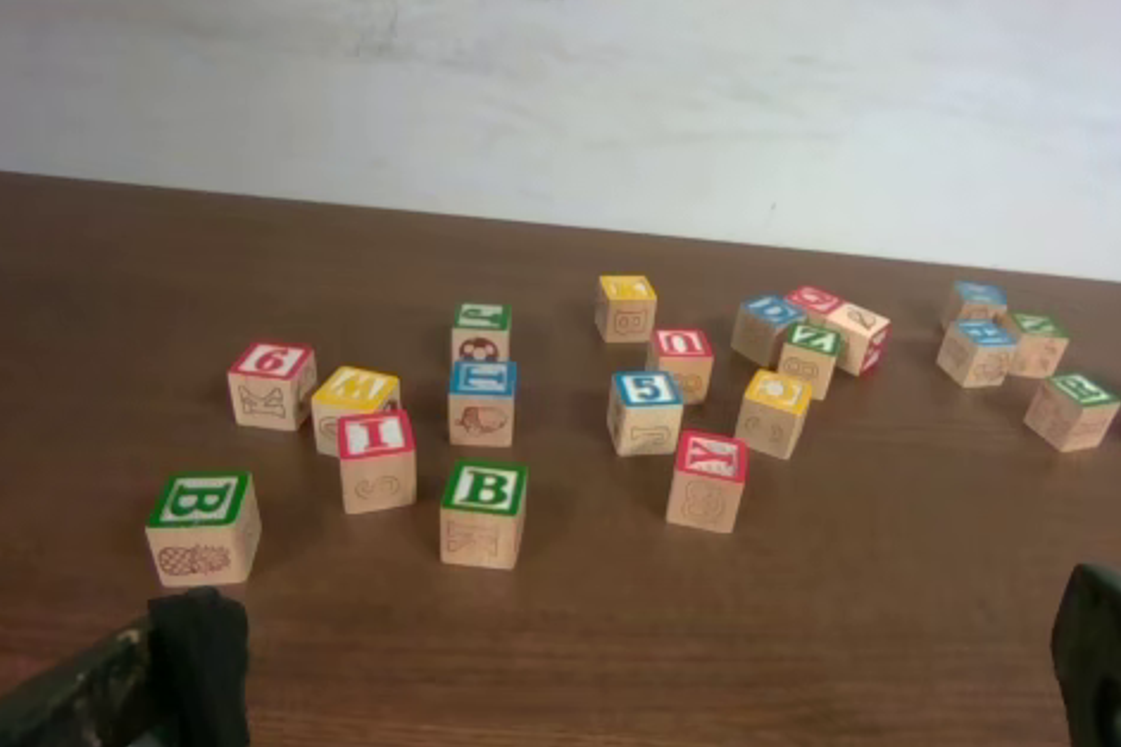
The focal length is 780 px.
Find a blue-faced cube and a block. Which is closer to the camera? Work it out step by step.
Blue-faced cube: at (486, 384), depth ~ 36.7 cm
Block: at (205, 519), depth ~ 27.8 cm
Comparison: 27.8 < 36.7
Answer: block
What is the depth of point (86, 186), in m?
0.586
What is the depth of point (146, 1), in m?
0.528
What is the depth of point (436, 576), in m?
0.305
